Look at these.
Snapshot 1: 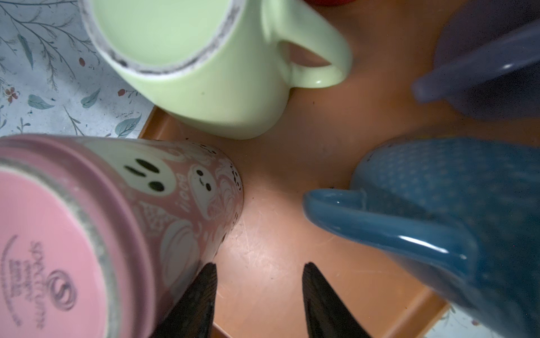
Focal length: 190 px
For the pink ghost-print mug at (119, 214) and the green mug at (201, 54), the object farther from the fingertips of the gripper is the green mug.
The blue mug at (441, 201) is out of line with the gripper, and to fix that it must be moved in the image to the left.
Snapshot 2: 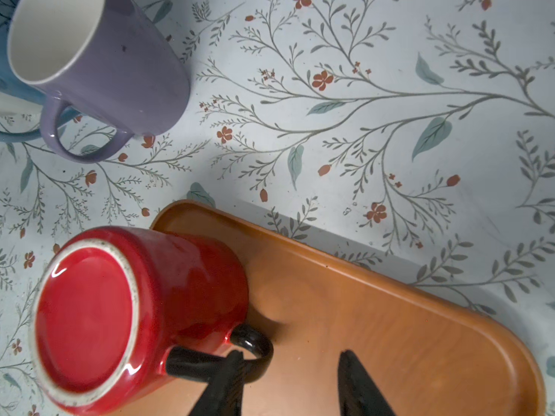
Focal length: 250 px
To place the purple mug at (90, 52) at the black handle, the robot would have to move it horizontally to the right in the image.
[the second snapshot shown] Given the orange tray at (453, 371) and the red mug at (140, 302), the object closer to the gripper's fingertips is the red mug.
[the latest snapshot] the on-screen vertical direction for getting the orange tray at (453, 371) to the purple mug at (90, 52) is up
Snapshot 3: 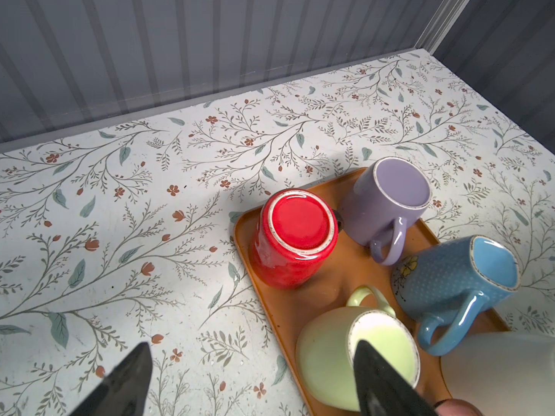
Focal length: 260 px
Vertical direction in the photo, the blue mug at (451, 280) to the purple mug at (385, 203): up.
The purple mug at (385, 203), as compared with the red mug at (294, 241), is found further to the right in the image.
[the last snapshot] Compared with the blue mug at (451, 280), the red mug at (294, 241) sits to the left in the photo.
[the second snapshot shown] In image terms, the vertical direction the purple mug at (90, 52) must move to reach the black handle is down.
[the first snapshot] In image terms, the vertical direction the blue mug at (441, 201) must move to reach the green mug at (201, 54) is up.
